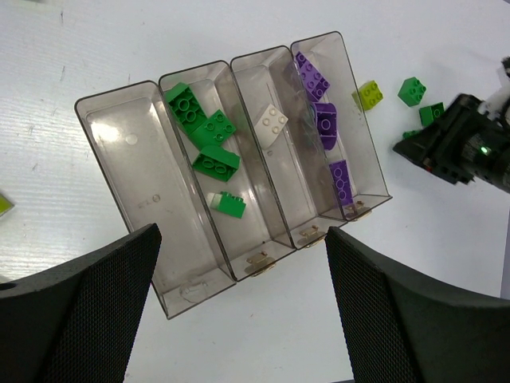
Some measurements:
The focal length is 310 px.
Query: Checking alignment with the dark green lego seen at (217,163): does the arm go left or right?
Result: left
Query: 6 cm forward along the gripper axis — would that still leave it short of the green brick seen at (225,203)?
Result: yes
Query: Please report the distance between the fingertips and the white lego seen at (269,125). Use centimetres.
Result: about 26.5 cm
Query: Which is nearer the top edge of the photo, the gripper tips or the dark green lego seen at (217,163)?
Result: the dark green lego seen at (217,163)
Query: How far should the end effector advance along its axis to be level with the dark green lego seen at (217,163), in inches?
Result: about 6.9 in
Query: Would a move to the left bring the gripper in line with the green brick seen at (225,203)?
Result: yes
